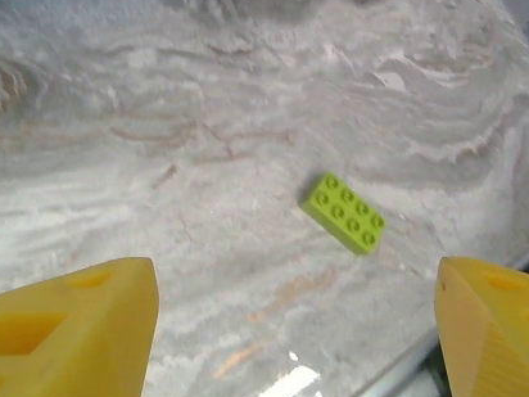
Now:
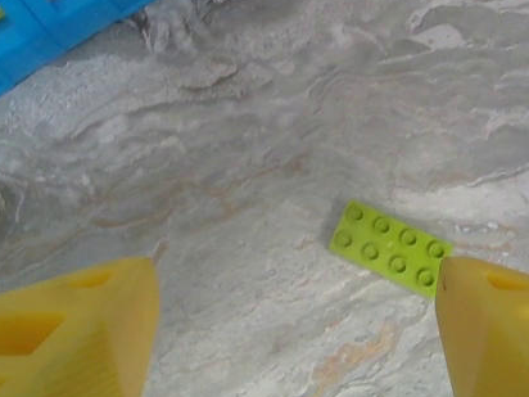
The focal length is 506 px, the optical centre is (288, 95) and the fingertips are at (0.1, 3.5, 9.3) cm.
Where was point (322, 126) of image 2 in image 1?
[308, 114]
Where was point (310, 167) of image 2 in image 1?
[294, 141]
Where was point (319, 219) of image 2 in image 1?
[296, 181]
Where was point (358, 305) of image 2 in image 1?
[313, 249]
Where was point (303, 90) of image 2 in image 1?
[299, 83]
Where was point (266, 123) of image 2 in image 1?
[269, 98]
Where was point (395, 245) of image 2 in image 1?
[353, 211]
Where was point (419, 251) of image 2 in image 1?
[367, 219]
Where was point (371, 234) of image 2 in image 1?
[340, 199]
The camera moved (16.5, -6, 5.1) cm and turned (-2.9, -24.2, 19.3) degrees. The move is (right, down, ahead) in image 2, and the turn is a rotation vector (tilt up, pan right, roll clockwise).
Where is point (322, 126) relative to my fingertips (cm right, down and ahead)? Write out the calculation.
Same point in image 1: (308, 114)
Lens distortion: small
With the camera's turn undone = (308, 114) rotated by (2.9, 24.2, -19.3) degrees = (537, 42)
Disparity in x = 537 - 322 = 215 px
Pixels from centre = 537 - 288 = 249 px
Depth = (focal length × move right - pixels from centre × move ahead) / disparity = (506 × 16.5 - 249 × 5.1) / 215 = (8349 - 1269.9) / 215 = 7079.1 / 215 = 32.9 cm
Right of the camera = (x - centre x) × depth / focal length = (322 - 288) × 32.9 / 506 = 2.2 cm
Down from the camera = (y - centre y) × depth / focal length = (126 - 95) × 32.9 / 506 = 2.0 cm
From the fingertips = (right, down, depth) - fingertips = (2.2, 2.0, 32.9) - (0.1, 3.5, 9.3) = (2.1, -1.5, 23.6) cm
Between the fingers? no
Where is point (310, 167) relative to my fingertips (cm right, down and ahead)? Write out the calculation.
Same point in image 1: (294, 141)
Lens distortion: small
With the camera's turn undone = (294, 141) rotated by (2.9, 24.2, -19.3) degrees = (531, 75)
Disparity in x = 531 - 310 = 221 px
Pixels from centre = 531 - 288 = 243 px
Depth = (focal length × move right - pixels from centre × move ahead) / disparity = (506 × 16.5 - 243 × 5.1) / 221 = (8349 - 1239.3) / 221 = 7109.7 / 221 = 32.2 cm
Right of the camera = (x - centre x) × depth / focal length = (310 - 288) × 32.2 / 506 = 1.4 cm
Down from the camera = (y - centre y) × depth / focal length = (167 - 95) × 32.2 / 506 = 4.6 cm
From the fingertips = (right, down, depth) - fingertips = (1.4, 4.6, 32.2) - (0.1, 3.5, 9.3) = (1.3, 1.1, 22.9) cm
Between the fingers? no
